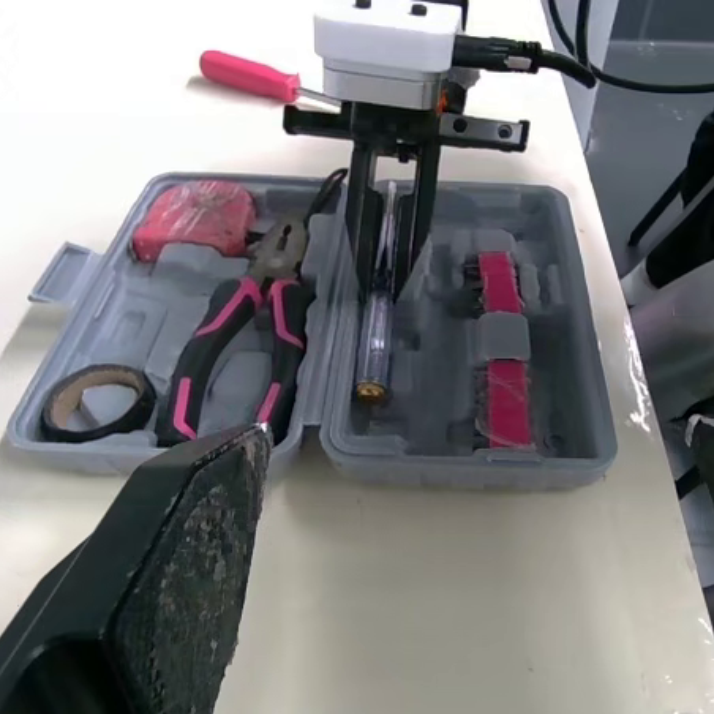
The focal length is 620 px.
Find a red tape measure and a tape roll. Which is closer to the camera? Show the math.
Red tape measure: at (193, 218), depth ≈ 32.6 cm
Tape roll: at (101, 400), depth ≈ 26.6 cm
Depths: 26.6 < 32.6
Closer to the camera: tape roll
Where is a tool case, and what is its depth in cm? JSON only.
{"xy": [572, 316], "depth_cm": 29.0}
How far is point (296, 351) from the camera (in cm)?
27.0
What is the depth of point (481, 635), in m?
0.22
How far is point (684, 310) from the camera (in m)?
0.46
